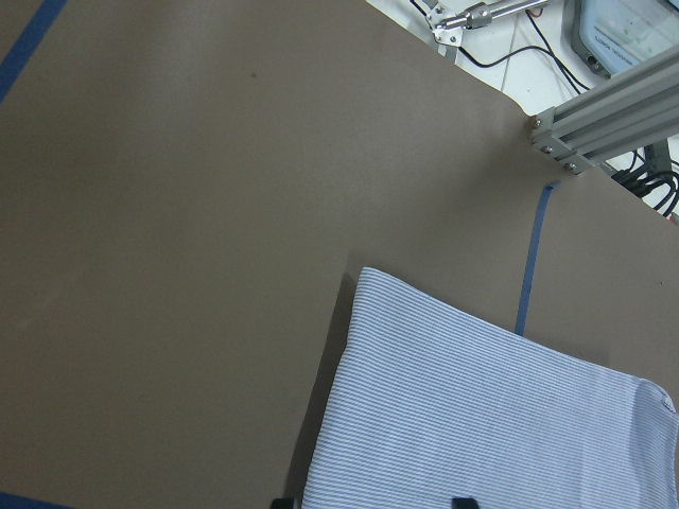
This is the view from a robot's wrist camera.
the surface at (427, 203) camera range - 0.390 m
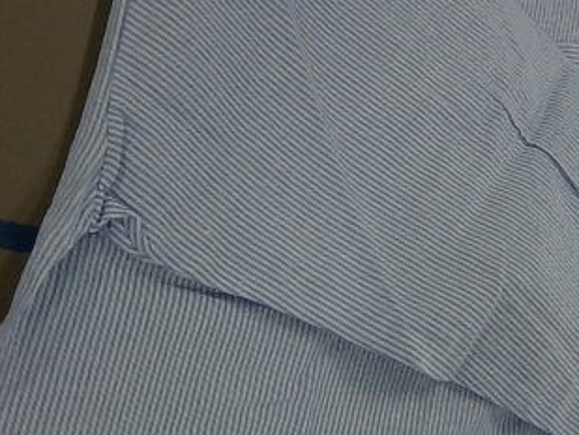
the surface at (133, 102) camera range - 0.332 m
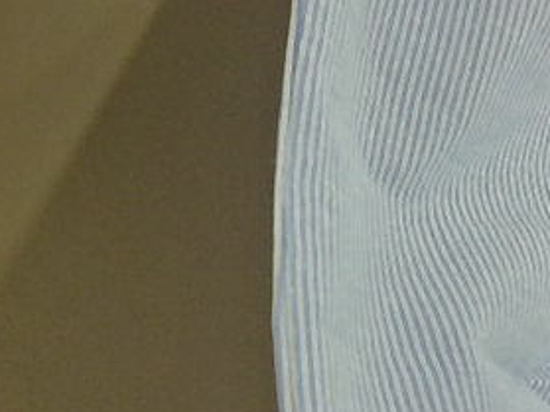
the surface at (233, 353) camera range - 0.277 m
